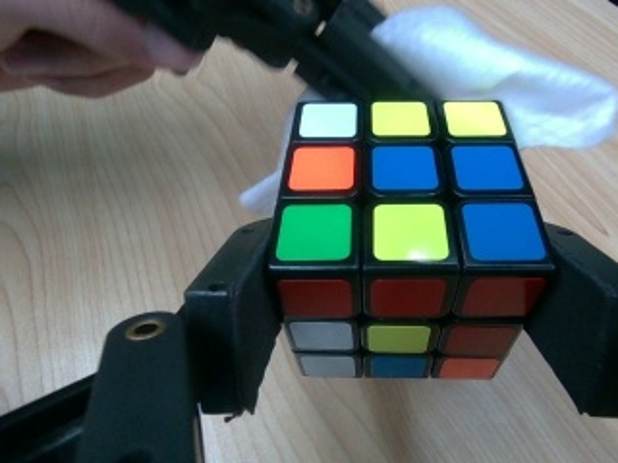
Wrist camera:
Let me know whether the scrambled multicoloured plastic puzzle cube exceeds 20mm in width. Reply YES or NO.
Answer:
YES.
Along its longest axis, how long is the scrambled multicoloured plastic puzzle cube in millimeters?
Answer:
It's about 67mm long.
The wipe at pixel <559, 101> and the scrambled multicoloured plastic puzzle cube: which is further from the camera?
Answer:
the wipe
